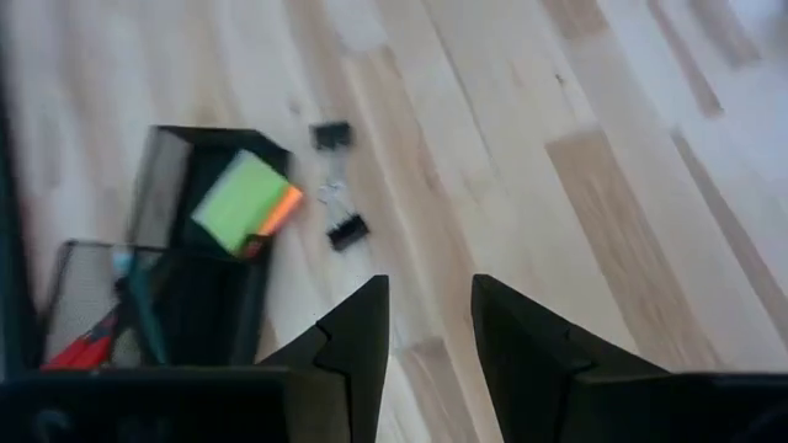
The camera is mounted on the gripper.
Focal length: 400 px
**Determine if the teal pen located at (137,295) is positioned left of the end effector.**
yes

